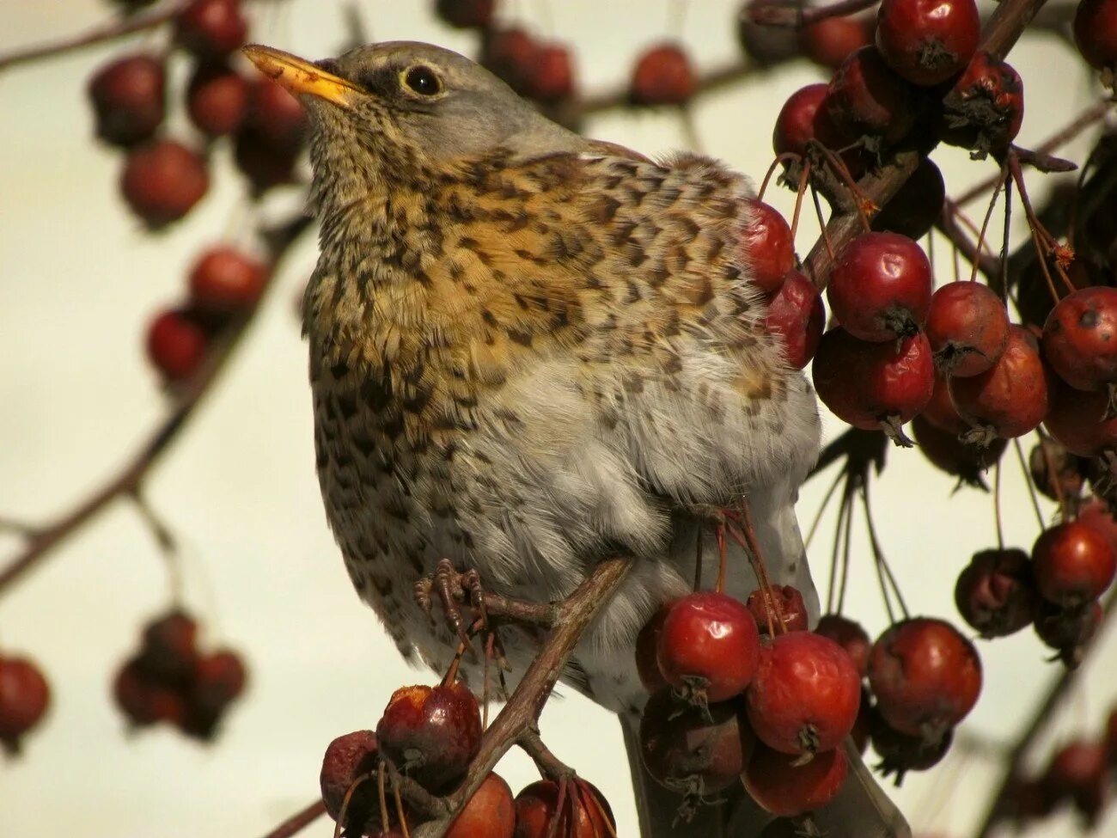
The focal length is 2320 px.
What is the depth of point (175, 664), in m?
0.366
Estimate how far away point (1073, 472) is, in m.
0.294
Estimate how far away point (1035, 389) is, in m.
0.261
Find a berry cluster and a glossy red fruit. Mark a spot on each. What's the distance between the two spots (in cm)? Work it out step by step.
Berry cluster: at (178, 680), depth ≈ 36.9 cm
Glossy red fruit: at (924, 676), depth ≈ 28.6 cm
Difference across the image ≈ 10.6 cm
Depth difference = 36.9 − 28.6 = 8.3 cm
Total distance = √(difference across the image² + depth difference²) = √(10.6² + 8.3²) = 13.5 cm
